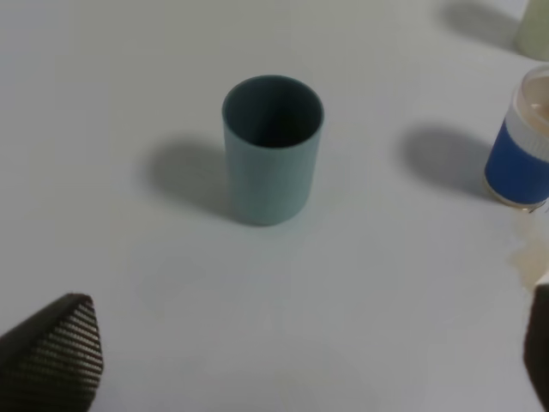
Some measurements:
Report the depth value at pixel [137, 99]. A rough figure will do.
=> 0.48 m
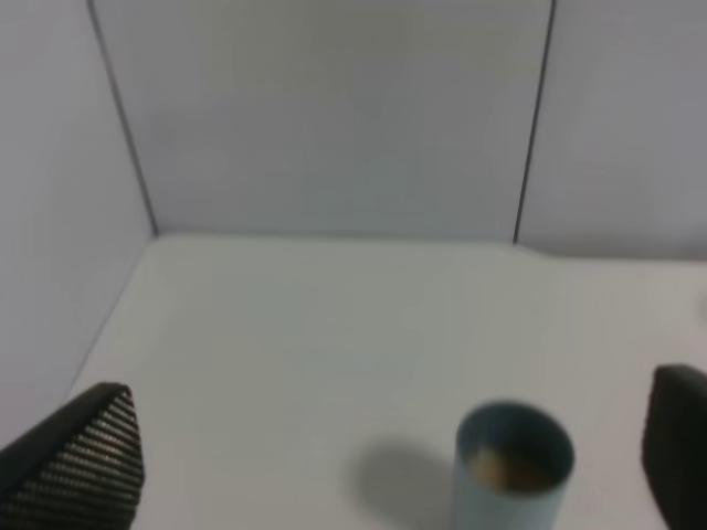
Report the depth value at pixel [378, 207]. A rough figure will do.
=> 0.72 m
